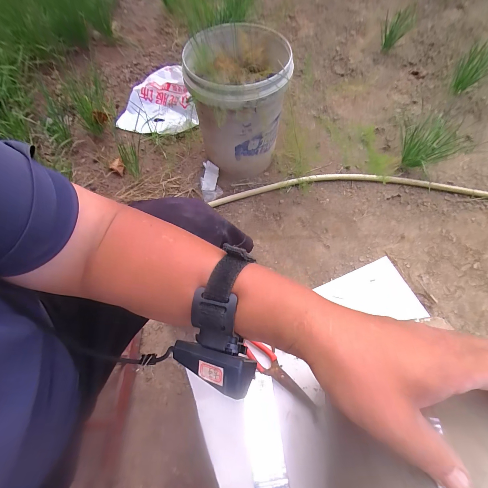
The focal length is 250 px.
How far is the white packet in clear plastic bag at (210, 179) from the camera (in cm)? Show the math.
Edge pixels: (206, 160), (214, 200)
Real span ≈ 15.2 cm
Span in pixels = sqrt((214 - 206)^2 + (200 - 160)^2) = 41 px
Depth = focal length * real span / span in pixels = 250 * 15.2 / 41 = 92.7 cm
